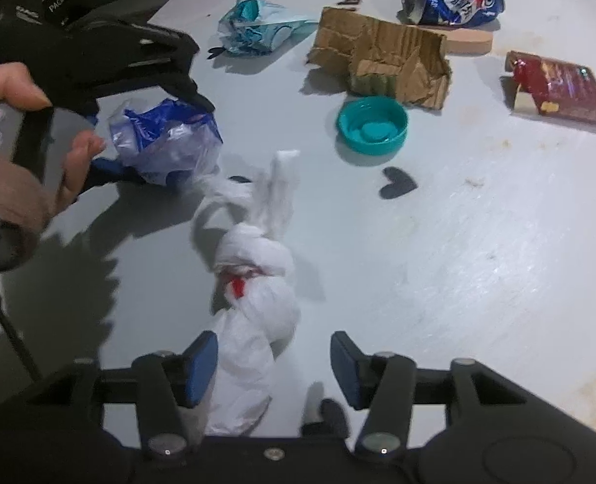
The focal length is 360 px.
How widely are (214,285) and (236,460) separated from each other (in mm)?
192

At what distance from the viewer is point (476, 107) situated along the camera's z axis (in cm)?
25.3

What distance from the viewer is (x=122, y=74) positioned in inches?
7.45

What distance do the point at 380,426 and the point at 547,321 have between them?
0.173 meters

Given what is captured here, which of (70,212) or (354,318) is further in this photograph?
(70,212)

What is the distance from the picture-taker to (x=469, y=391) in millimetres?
72

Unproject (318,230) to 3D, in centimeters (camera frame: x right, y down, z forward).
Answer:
(1.3, -0.8, 23.8)

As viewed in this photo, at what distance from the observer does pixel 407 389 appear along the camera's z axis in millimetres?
76

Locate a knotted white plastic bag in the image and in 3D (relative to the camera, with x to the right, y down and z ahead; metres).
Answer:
(255, 301), at (-0.019, 0.026, 0.157)

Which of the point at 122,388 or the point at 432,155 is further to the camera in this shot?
the point at 432,155

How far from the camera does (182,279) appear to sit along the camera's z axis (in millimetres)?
246

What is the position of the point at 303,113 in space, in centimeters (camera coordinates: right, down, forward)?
(0.5, -10.7, 29.1)

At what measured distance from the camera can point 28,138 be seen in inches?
5.39

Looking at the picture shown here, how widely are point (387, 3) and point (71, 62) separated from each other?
0.347m

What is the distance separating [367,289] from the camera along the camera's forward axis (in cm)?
21.2

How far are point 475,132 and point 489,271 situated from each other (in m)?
0.111

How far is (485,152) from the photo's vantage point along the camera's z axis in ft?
0.764
